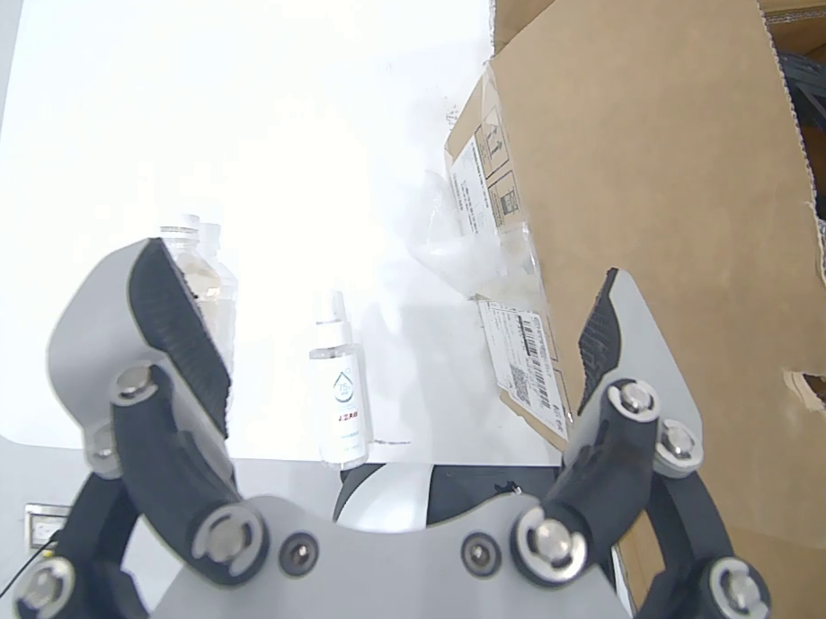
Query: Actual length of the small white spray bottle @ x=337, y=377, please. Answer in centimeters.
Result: 14.0
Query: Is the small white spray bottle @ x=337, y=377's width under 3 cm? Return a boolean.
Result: false
